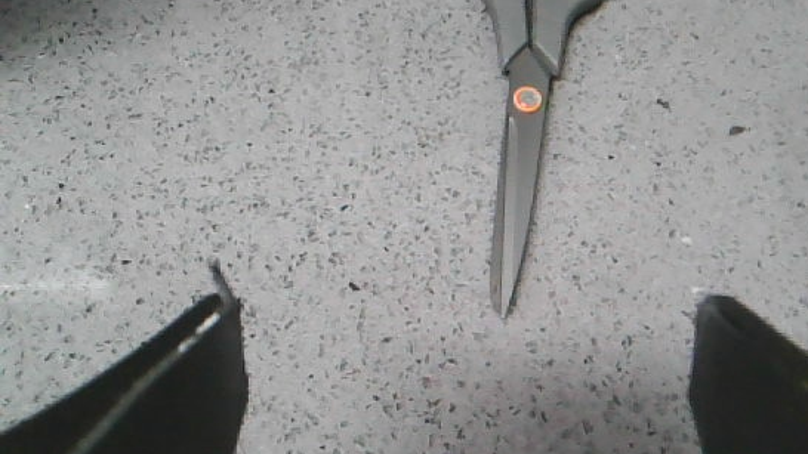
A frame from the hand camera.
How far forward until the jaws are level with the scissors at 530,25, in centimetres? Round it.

19 centimetres

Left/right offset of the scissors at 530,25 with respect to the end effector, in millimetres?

Right: 23 millimetres

